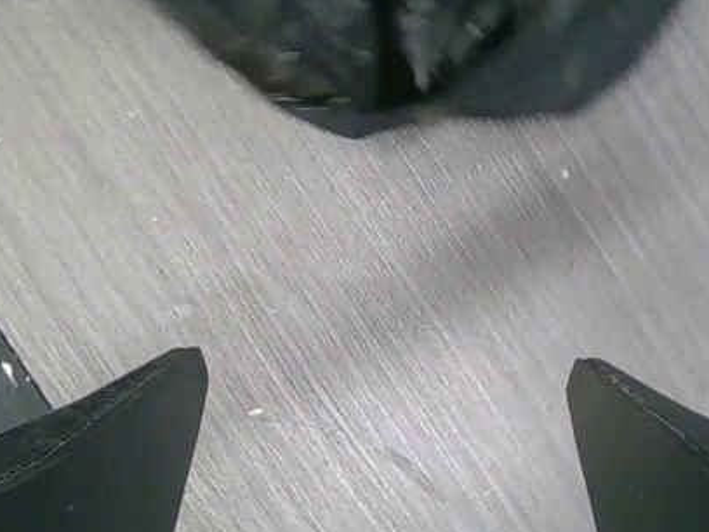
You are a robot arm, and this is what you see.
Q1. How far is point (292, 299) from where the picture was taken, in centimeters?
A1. 34.3 centimeters

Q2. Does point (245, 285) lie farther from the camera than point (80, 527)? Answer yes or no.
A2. yes

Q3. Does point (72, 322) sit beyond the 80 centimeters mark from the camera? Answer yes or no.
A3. no

